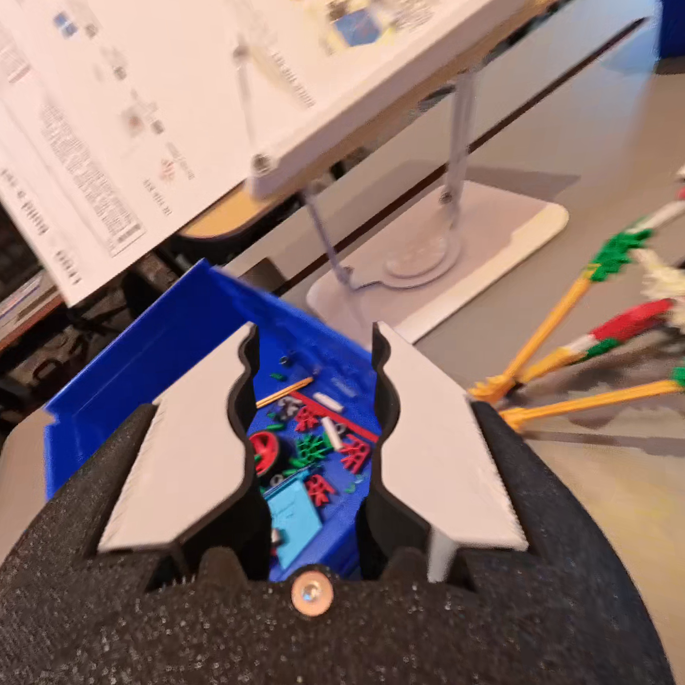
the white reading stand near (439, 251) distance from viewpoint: 36.3 centimeters
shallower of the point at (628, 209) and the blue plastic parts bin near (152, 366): The point at (628, 209)
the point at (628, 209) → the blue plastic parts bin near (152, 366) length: 45.6 centimeters
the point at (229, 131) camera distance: 24.1 centimeters
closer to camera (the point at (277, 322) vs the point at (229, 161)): The point at (229, 161)
